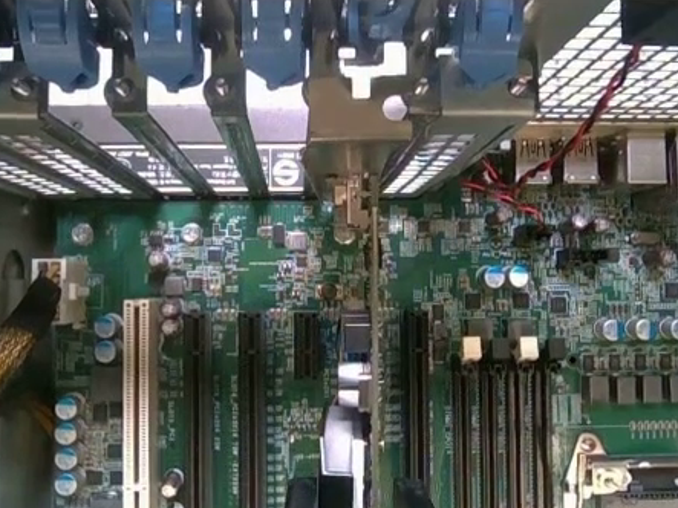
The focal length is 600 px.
Given 100 mm, is the green motherboard located at (236, 257) nearer the camera than that? Answer in JSON. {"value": false}
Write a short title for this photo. Inside an open desktop computer
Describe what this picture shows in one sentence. The inside of a computer case is seen from above, with a green circuit board full of slots and capacitors, blue clips along the top, and a thin red and black cable at the upper right.
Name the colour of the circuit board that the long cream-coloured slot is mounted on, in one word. Green
Tell me if the clips located at (164, 37) is nearer to the camera than 240 mm. Answer in JSON. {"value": true}
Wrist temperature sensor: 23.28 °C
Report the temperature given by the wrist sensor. The wrist sensor reads 23.28 °C.
